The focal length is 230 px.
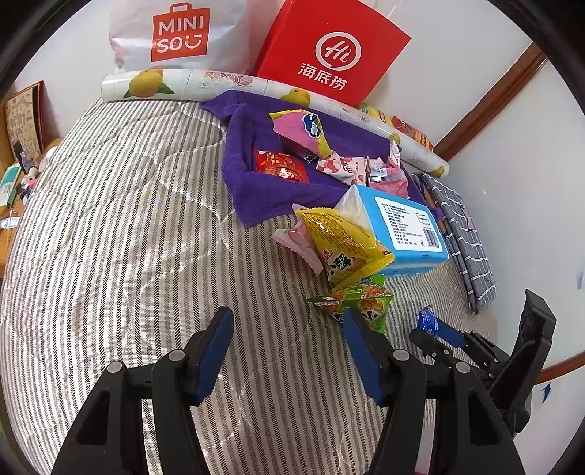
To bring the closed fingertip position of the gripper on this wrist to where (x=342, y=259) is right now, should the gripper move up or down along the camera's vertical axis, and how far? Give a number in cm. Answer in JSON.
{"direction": "up", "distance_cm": 3.0}

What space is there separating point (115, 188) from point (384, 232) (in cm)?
27.4

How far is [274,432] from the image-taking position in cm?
13.5

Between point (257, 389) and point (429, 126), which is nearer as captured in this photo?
point (257, 389)

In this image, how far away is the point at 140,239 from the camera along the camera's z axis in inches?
6.41

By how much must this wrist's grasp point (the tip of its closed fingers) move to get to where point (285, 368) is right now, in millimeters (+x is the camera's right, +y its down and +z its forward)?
(-3, 57, 35)

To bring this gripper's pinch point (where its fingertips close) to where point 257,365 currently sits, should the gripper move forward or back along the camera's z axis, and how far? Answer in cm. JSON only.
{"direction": "forward", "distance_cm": 2.8}

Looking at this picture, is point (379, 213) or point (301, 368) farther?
point (379, 213)

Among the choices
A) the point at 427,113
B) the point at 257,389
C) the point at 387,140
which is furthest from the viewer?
the point at 427,113

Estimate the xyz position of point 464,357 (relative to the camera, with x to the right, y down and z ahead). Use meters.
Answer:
(0.303, 0.179, 0.268)

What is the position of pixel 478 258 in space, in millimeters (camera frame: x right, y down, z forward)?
(486, 11, 424)

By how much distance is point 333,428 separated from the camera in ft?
0.499

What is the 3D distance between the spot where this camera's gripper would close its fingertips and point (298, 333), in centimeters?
6.2

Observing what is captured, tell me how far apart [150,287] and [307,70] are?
1.366ft

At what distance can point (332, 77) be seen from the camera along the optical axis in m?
0.320

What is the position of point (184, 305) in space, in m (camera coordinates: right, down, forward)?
(-0.080, 0.039, 0.157)

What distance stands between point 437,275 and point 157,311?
15.71 inches

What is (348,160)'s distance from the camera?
323mm

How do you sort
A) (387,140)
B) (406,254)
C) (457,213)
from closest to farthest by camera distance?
(406,254)
(387,140)
(457,213)

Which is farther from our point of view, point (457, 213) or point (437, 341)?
point (457, 213)

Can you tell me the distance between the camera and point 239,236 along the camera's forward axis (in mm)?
204

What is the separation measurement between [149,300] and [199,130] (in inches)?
9.00

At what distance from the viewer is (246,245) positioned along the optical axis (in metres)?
0.205

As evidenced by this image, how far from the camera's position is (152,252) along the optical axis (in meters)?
0.164

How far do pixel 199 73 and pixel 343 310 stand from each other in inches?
14.52

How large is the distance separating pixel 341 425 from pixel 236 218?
222 millimetres

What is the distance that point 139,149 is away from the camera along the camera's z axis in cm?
20.3
